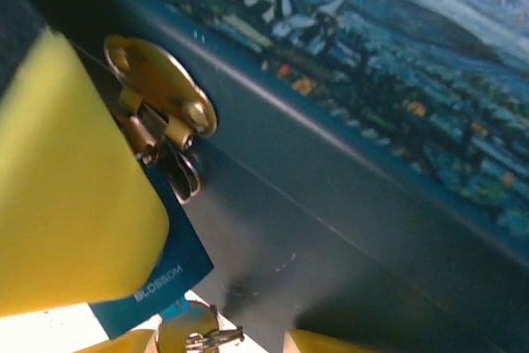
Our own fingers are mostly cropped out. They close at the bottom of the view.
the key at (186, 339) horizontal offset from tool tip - 0.3 in left
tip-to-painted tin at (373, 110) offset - 0.7 in right, 2.4 in up and 0.8 in back
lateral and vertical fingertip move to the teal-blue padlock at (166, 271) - 0.4 in left and 1.1 in up
